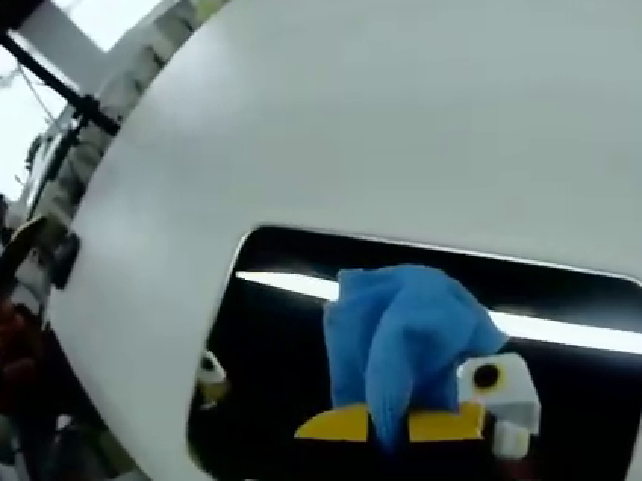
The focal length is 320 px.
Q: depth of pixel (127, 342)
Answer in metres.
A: 0.242 metres
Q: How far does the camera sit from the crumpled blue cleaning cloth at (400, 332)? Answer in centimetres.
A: 9.6 centimetres
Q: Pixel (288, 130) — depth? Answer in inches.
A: 9.4 inches
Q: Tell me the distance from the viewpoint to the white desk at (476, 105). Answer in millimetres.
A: 169 millimetres
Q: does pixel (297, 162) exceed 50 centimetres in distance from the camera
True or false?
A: False
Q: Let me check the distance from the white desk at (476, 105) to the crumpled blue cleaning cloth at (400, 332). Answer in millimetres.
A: 152 millimetres
